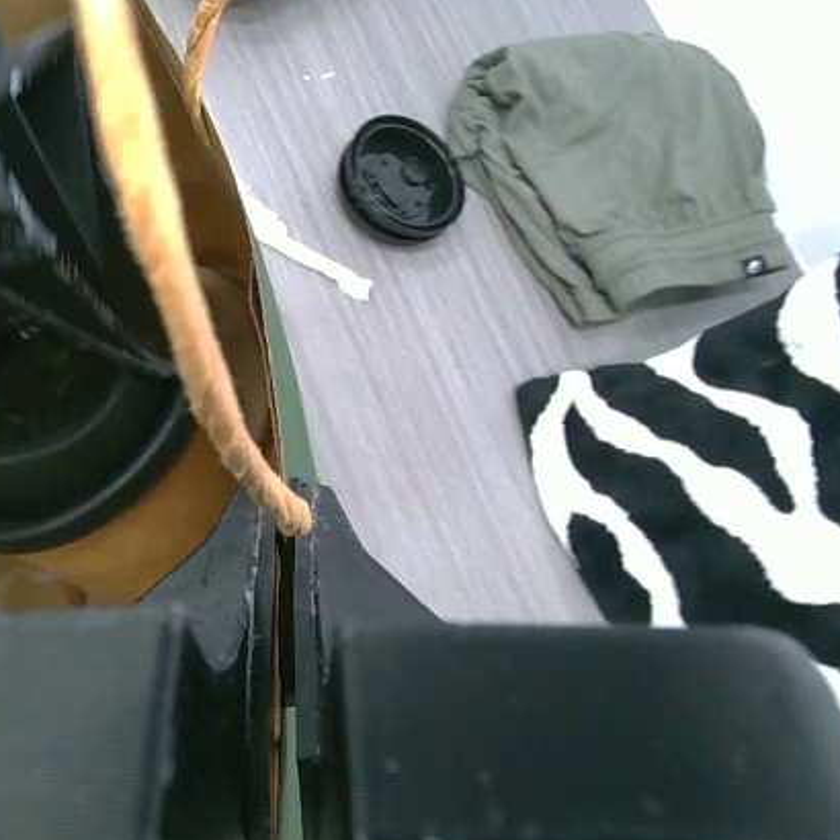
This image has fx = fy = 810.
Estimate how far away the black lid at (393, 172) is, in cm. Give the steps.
Physical span ≈ 8.7 cm
Edge pixels: (356, 135), (448, 226)
Span in the image = √((448 − 356)² + (226 − 135)²) = 129 px
Distance from the camera = focal length × physical span / span in the image = 810 × 8.7 / 129 = 54.6 cm
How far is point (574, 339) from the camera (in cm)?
57.6
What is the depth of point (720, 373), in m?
0.49
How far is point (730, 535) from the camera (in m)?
0.45
